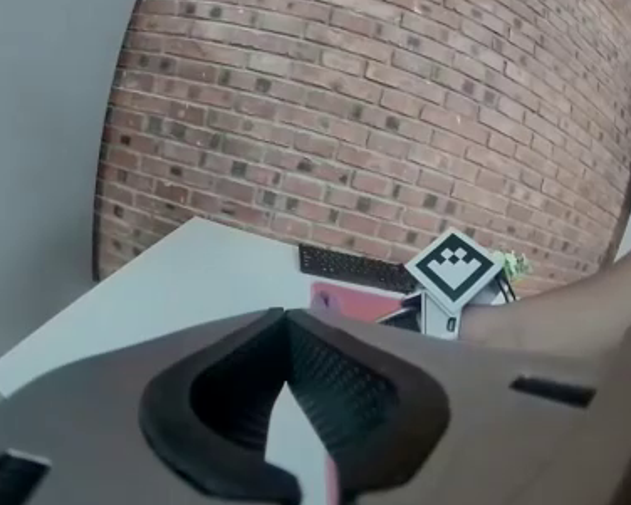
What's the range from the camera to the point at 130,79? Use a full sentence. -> From the viewpoint of this photo, the point at 130,79 is 48.9 cm away.
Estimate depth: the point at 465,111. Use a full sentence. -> The point at 465,111 lies at roughly 61.1 cm from the camera.
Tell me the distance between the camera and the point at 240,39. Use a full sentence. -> From the viewpoint of this photo, the point at 240,39 is 48.2 cm away.
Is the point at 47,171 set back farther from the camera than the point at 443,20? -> no
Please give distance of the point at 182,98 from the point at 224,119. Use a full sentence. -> The actual distance between the point at 182,98 and the point at 224,119 is close to 13.8 cm.
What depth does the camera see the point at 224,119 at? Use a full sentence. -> From where the picture was taken, the point at 224,119 is about 57.2 cm away.
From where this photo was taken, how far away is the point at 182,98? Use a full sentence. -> The point at 182,98 sits 53.4 cm from the camera.
